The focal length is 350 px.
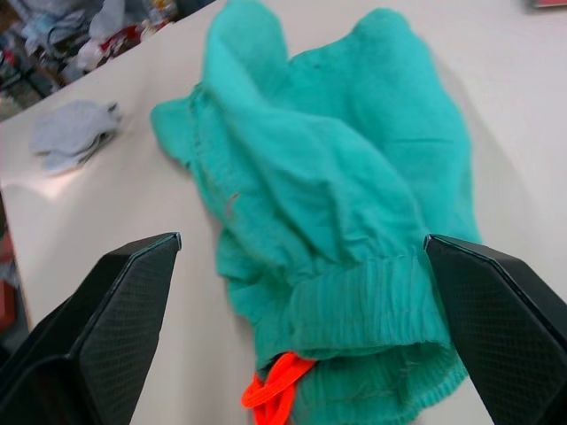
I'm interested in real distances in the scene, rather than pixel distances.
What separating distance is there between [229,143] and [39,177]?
0.379 meters

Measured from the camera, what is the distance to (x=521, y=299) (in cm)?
6.4

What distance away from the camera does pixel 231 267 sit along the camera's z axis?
18.1cm

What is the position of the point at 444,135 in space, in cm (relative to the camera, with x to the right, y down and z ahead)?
(7.5, -3.5, 15.7)

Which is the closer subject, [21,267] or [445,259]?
[445,259]

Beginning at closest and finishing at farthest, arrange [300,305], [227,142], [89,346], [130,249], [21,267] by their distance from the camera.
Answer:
[89,346], [130,249], [300,305], [227,142], [21,267]

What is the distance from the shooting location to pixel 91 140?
40.6 centimetres

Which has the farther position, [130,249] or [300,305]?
[300,305]

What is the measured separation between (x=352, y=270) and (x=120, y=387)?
0.235 ft

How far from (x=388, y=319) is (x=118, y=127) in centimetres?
44.7

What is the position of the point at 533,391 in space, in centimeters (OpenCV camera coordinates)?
(4.5, 3.3, 6.0)

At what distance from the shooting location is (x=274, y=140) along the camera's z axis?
146 millimetres

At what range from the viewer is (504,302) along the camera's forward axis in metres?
0.068

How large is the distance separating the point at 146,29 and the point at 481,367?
3.461 ft

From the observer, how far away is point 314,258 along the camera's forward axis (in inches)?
4.93

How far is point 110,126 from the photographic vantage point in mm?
409

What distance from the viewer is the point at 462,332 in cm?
8.3

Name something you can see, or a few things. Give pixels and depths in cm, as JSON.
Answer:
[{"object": "shorts", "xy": [337, 177], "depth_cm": 12.4}]
